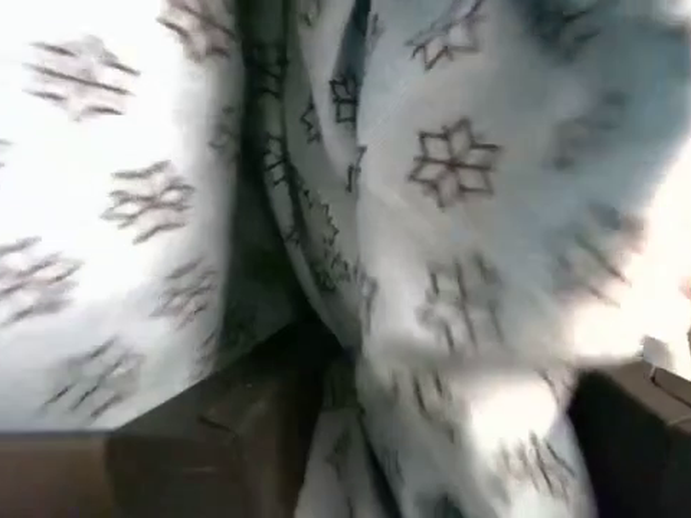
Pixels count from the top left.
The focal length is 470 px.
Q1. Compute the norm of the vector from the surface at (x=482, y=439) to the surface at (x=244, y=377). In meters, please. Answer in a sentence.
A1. That's roughly 0.038 metres.

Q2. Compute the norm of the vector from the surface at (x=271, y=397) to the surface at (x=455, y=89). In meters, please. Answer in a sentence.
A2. That's roughly 0.050 metres.

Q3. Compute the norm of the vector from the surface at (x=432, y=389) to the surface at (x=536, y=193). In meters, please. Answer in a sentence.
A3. That's roughly 0.030 metres.

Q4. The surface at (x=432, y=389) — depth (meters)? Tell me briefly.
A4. Roughly 0.065 metres.

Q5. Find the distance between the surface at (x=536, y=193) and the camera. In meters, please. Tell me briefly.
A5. Looks like 0.055 metres.

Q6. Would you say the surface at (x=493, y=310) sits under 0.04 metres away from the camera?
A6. no

